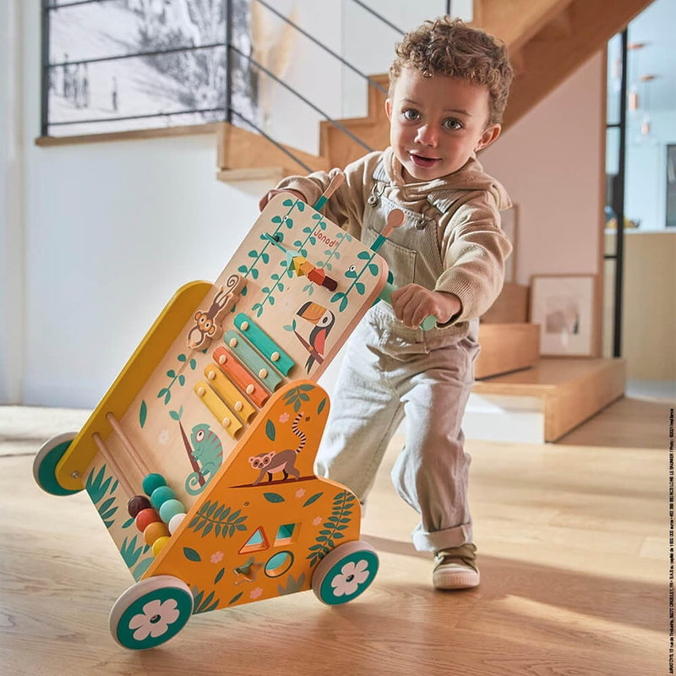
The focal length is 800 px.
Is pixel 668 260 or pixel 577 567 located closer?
pixel 577 567

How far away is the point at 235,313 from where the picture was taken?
3.51 feet

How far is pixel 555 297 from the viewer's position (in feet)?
11.6

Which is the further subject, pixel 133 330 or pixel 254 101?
pixel 254 101

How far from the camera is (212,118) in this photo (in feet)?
10.1

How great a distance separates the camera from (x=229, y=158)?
238 cm

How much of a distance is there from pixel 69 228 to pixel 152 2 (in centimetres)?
92

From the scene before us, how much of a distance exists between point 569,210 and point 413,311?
114 inches

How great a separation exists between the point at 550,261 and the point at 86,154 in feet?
6.62

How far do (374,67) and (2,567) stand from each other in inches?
103

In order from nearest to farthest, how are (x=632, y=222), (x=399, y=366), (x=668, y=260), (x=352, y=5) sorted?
(x=399, y=366) → (x=352, y=5) → (x=668, y=260) → (x=632, y=222)

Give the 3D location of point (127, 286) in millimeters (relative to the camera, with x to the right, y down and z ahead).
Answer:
(-684, -166, 2598)

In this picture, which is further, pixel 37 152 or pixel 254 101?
pixel 254 101

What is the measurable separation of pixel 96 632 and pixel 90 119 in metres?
2.31

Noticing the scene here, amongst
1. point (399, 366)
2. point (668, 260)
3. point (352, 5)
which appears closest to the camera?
point (399, 366)

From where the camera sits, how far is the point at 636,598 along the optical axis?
1.07 meters

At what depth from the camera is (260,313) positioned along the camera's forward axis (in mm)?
1027

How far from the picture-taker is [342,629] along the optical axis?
3.08 feet

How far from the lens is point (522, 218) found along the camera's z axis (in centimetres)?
361

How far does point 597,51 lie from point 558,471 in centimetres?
228

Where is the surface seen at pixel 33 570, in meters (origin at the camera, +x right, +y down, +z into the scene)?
(-0.42, 0.32, 1.10)

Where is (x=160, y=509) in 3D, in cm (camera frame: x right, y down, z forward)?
(-20, 20, 92)

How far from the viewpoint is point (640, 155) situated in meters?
6.93
